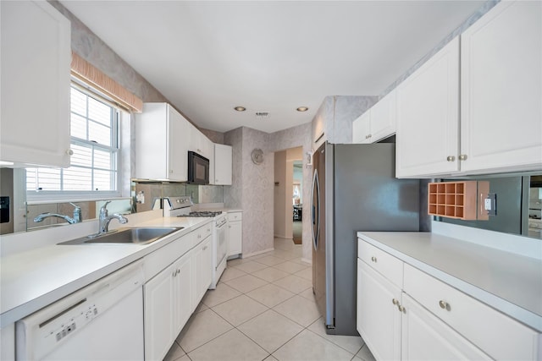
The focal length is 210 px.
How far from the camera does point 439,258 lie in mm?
1054

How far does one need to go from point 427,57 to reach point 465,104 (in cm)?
108

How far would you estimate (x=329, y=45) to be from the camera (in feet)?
5.61

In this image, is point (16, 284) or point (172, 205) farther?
point (172, 205)

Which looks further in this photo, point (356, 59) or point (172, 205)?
point (172, 205)

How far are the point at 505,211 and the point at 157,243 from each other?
2.06m

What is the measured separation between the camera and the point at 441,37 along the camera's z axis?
1.61m

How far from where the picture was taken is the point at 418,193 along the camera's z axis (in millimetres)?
1717

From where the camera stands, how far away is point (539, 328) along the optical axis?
58cm

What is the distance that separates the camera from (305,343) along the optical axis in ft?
5.46

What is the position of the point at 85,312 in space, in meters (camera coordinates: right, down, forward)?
(-0.72, 0.51, 0.82)

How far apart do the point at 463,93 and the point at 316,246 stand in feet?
5.28

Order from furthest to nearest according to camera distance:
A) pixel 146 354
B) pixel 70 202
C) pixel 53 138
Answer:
1. pixel 70 202
2. pixel 146 354
3. pixel 53 138

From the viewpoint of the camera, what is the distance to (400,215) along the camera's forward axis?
5.63 feet

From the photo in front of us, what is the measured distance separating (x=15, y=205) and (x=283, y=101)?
2.58 meters

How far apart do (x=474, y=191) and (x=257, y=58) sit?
191cm

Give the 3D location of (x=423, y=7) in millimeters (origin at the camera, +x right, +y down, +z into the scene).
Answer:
(976, -1108, 1337)

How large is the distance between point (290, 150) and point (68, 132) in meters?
4.61

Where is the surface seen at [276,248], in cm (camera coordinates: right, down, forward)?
(12, 144, 446)

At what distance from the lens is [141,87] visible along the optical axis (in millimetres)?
2145

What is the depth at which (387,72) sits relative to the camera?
2105 millimetres

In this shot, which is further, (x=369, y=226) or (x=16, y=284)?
(x=369, y=226)

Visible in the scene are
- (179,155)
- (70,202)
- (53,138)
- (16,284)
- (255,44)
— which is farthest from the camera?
(179,155)
